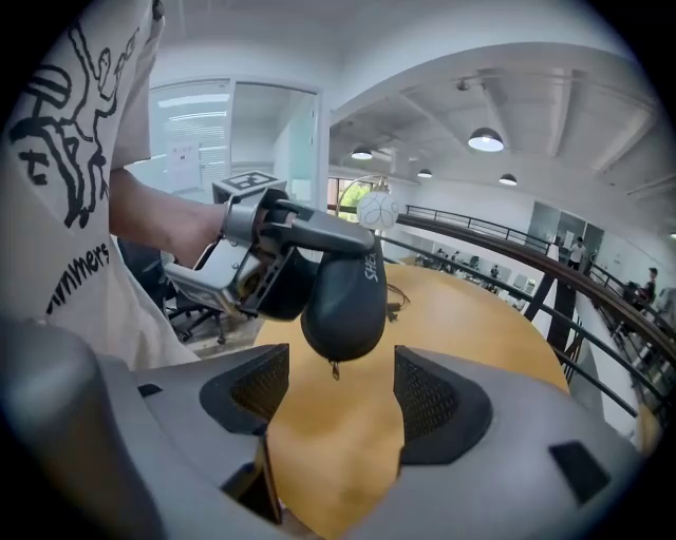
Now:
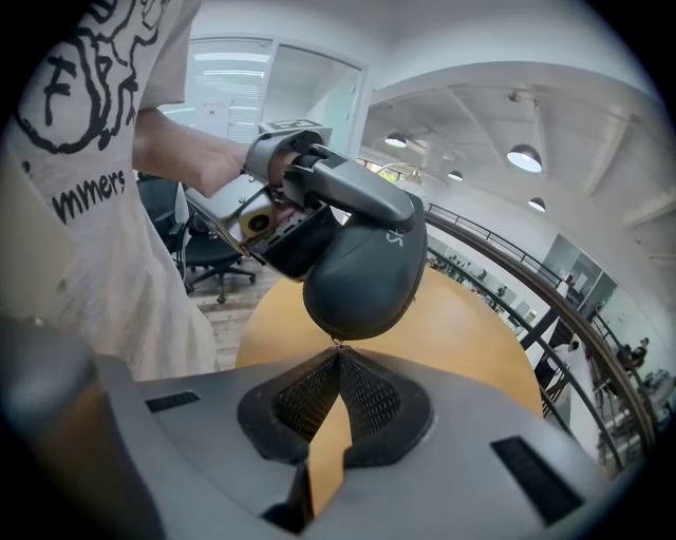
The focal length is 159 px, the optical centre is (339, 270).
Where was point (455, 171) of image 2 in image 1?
[424, 169]
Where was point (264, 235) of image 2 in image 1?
moved
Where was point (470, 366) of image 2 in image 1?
[482, 353]
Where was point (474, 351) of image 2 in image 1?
[482, 338]
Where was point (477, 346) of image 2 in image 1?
[484, 332]
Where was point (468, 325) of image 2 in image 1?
[470, 313]
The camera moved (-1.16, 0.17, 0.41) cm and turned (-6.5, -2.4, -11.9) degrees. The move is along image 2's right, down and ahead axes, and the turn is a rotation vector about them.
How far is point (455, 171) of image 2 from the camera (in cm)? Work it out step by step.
Same point in image 1: (424, 169)
Lens distortion: too large to triangulate
Depth by eye ≈ 374.8 cm
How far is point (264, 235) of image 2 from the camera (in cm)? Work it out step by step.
Same point in image 1: it moved, so can't triangulate
Depth by eye ≈ 14.4 cm
